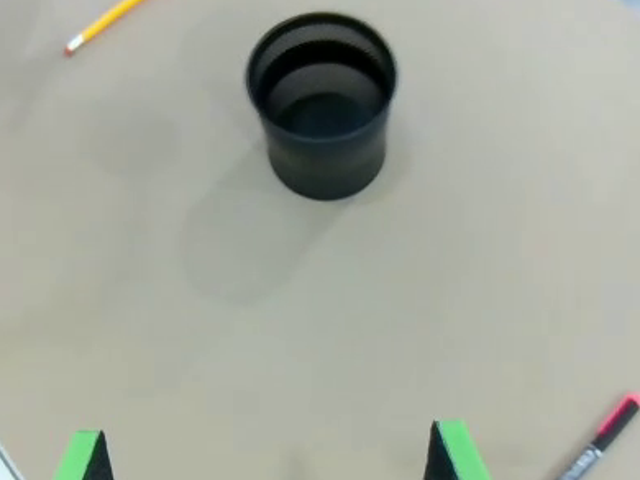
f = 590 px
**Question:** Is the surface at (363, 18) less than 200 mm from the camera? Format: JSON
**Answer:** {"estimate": false}

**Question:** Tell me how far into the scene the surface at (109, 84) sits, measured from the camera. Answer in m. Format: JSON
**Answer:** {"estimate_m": 0.434}

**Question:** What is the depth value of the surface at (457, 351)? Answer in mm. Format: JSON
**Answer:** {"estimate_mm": 372}

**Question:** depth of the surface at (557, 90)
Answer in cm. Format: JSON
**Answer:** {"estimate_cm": 41.6}

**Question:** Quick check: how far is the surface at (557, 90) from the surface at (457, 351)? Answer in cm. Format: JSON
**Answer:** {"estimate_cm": 20.9}

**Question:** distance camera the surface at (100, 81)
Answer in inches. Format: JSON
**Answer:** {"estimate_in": 17.1}

